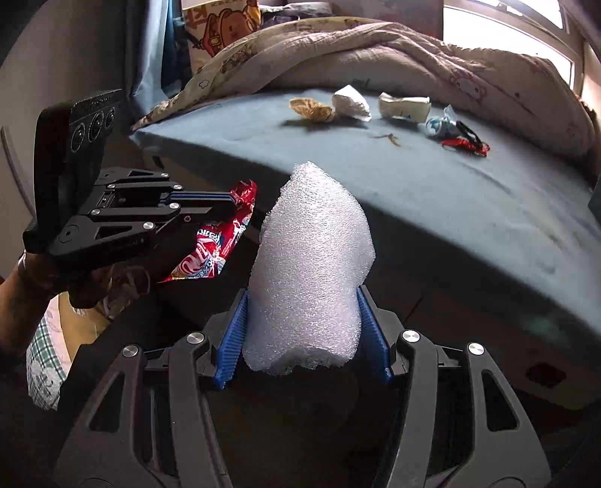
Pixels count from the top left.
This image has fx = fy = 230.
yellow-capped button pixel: not in view
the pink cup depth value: pink cup not found
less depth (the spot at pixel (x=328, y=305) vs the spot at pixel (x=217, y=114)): the spot at pixel (x=328, y=305)
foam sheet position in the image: (x=311, y=270)
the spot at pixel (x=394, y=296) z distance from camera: 24.4 centimeters
